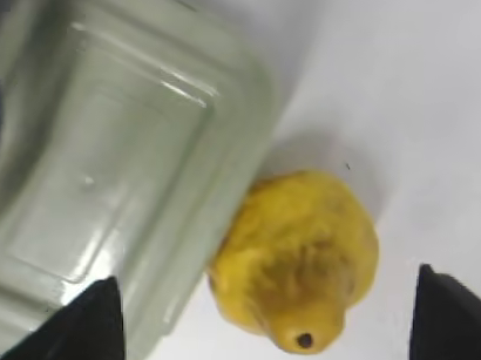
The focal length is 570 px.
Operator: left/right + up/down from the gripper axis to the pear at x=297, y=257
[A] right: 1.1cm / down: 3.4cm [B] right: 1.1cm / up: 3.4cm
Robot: [A] right: 1.1cm / down: 3.4cm
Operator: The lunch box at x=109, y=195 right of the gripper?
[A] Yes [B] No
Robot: [B] No
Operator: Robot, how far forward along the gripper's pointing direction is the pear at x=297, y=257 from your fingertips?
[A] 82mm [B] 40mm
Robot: [A] 82mm
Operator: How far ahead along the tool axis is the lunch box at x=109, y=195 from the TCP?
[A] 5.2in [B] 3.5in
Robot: [B] 3.5in
